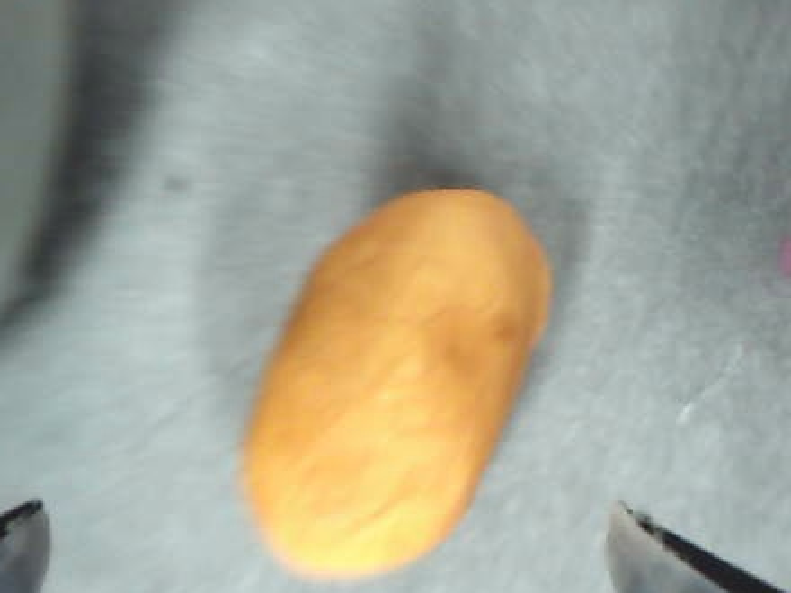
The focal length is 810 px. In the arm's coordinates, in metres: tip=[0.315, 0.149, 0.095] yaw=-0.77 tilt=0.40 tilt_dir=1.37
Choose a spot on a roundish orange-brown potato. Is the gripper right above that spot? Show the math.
Roundish orange-brown potato: at (396, 369)
Going straight down, the gripper lands at: (378, 488)
Error right in the picture ≈ 0.003 m
Error up in the picture ≈ 0.024 m
Picture right, in the arm's axes = (cos(yaw), sin(yaw)) = (cos(-0.77), sin(-0.77)) = (0.718, -0.696)
Picture up, in the arm's axes = (-sin(yaw), cos(yaw)) = (0.696, 0.718)
Move = error right · picture right + error up · picture up = 0.003 · (0.718, -0.696) + 0.024 · (0.696, 0.718) = (0.019, 0.015) m
Goal = tip + move = (0.315, 0.149) + (0.019, 0.015) = (0.334, 0.164) m
Length of the move = √(0.019² + 0.015²) = 0.024 m
Lined up (within 0.02 m)? 0.024 ≥ 0.02, so no
